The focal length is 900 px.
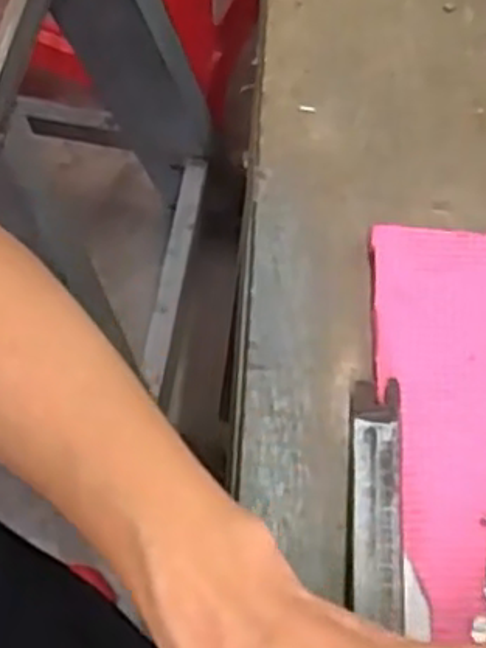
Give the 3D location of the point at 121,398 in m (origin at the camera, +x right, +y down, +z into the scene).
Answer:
(-0.046, 0.027, 0.351)

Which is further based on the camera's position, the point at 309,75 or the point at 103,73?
the point at 103,73

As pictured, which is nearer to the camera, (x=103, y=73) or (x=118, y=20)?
(x=118, y=20)

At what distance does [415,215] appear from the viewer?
0.456 metres

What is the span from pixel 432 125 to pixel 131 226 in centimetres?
76.4

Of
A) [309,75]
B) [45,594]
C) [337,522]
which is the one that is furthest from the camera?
[45,594]

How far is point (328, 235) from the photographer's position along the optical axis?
0.447 m

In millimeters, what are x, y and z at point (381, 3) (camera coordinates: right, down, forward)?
(81, -186, 503)

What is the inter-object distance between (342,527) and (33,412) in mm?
141

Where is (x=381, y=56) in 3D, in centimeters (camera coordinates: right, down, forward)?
(7.8, -14.9, 48.8)

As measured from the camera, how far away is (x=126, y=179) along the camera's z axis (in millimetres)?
1203

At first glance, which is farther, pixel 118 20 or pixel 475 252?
pixel 118 20

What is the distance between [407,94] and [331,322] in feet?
0.464

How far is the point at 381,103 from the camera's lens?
476mm

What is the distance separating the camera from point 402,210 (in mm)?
454

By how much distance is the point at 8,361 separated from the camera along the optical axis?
0.351 m

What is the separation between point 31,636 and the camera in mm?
550

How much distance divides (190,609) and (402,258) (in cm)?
19.5

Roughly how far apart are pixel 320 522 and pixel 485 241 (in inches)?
6.09

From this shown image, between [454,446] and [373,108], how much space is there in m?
0.184

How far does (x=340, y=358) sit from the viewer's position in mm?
423

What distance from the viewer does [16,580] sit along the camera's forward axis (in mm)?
564

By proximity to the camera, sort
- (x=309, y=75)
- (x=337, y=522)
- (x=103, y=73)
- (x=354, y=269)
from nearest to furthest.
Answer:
(x=337, y=522) < (x=354, y=269) < (x=309, y=75) < (x=103, y=73)
